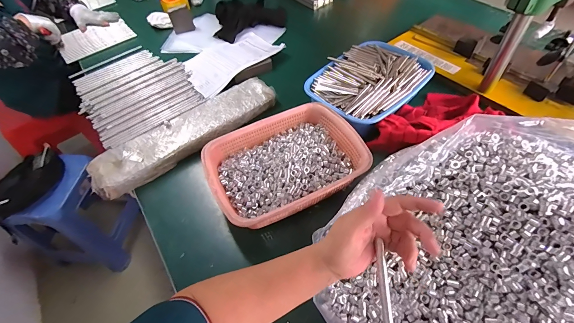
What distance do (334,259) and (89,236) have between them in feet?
3.537

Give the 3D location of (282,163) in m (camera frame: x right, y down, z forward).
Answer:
(-0.008, 0.005, 0.557)

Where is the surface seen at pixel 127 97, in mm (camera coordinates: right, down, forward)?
(-383, -152, 688)

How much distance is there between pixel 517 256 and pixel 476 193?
0.310ft

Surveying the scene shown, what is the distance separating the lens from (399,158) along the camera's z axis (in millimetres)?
504

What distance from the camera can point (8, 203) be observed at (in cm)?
89.5

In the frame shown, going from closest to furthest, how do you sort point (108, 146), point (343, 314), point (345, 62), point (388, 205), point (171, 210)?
1. point (388, 205)
2. point (343, 314)
3. point (171, 210)
4. point (108, 146)
5. point (345, 62)

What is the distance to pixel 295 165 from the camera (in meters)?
0.558

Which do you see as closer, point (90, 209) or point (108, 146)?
point (108, 146)

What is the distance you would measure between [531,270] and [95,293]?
4.503 feet

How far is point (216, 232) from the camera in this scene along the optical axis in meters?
0.530

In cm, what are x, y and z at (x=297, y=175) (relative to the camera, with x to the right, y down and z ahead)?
(1.9, 2.7, 55.4)

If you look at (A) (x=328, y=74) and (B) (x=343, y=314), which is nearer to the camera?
(B) (x=343, y=314)

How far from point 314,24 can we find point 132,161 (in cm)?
81.6

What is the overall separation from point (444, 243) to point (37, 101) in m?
1.441

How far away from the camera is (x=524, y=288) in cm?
37.3

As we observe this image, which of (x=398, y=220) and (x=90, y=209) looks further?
(x=90, y=209)

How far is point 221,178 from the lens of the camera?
1.873ft

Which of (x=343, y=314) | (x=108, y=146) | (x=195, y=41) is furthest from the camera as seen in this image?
(x=195, y=41)

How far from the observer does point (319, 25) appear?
109.4 centimetres

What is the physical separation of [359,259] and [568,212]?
0.278 meters

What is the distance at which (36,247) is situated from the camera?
122.8 cm

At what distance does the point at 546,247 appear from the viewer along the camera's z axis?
0.378 metres
